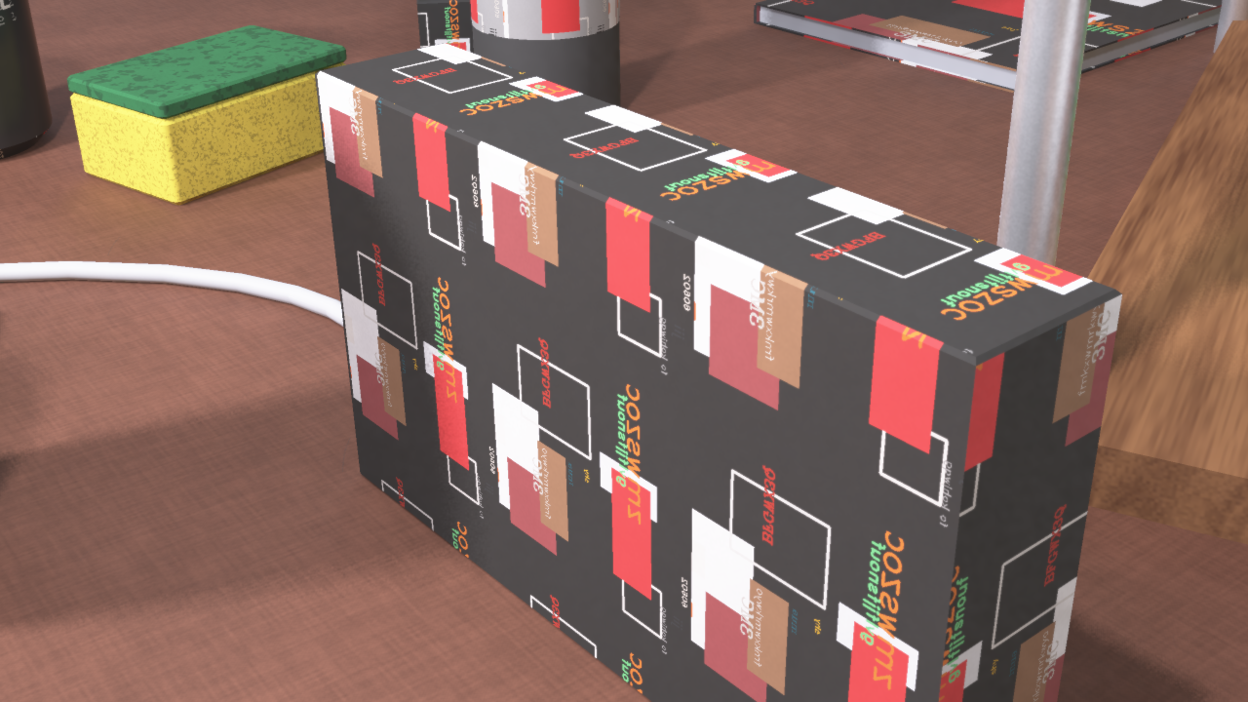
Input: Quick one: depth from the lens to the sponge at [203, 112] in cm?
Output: 52.3 cm
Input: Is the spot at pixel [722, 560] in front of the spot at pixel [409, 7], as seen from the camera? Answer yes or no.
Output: Yes
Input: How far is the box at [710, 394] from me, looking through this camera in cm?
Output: 24.3 cm
